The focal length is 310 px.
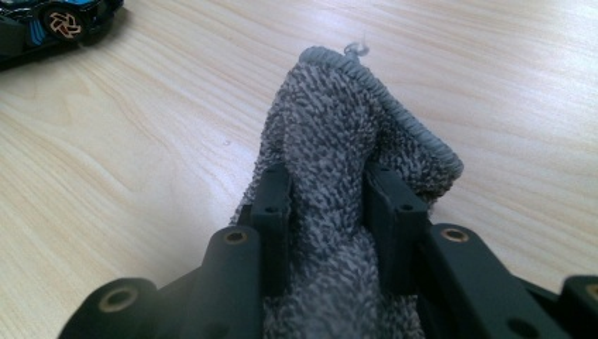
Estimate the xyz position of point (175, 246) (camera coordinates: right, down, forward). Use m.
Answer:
(-0.055, 0.035, 0.138)

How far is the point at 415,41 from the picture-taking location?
19.2 cm

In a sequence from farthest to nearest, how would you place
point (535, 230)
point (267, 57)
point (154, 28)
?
point (154, 28)
point (267, 57)
point (535, 230)

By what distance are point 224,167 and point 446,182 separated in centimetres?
10.3

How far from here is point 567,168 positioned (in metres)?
0.141

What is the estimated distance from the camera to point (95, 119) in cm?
18.1

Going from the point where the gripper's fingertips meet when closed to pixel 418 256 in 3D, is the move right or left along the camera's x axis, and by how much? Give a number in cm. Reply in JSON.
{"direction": "right", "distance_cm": 1.9}

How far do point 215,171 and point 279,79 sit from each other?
0.070 meters

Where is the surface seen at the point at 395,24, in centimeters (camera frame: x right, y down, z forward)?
(6.4, -9.5, 20.1)

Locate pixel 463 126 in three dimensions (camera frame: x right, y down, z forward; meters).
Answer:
(0.085, -0.022, 0.157)

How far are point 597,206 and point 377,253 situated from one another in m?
0.119

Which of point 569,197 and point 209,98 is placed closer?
point 569,197

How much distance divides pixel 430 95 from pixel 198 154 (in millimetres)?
131

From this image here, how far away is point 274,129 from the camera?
0.331ft

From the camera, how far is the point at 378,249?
81 mm

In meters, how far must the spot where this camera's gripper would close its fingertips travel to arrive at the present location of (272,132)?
0.028

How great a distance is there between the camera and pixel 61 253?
0.141 m

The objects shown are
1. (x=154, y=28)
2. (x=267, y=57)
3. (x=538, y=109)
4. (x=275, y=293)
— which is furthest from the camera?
(x=154, y=28)

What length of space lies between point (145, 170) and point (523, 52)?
224 millimetres

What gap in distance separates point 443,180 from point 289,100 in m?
0.055

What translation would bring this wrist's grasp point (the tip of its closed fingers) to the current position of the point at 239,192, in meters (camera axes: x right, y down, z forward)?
(-0.038, 0.005, 0.036)

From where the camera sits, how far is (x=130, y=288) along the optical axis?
59 millimetres

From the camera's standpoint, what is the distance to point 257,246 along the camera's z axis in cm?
6.6

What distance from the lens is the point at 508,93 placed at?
0.165 metres

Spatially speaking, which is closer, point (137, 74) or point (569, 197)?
point (569, 197)

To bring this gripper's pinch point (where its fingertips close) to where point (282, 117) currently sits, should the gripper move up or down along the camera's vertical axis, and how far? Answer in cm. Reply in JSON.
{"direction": "up", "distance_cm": 2.2}

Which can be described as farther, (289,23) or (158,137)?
(289,23)
